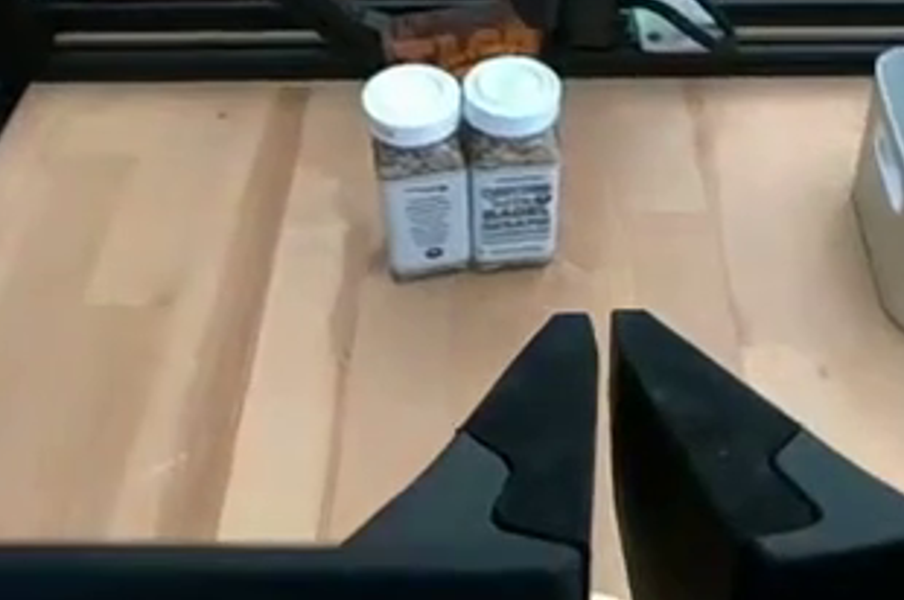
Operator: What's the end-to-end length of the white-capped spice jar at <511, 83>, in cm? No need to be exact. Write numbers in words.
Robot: Eleven centimetres
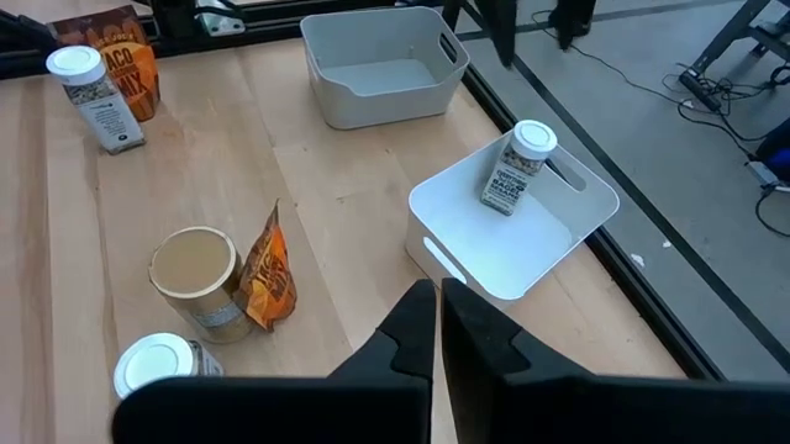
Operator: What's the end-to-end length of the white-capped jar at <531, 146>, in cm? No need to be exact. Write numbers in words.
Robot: Eleven centimetres
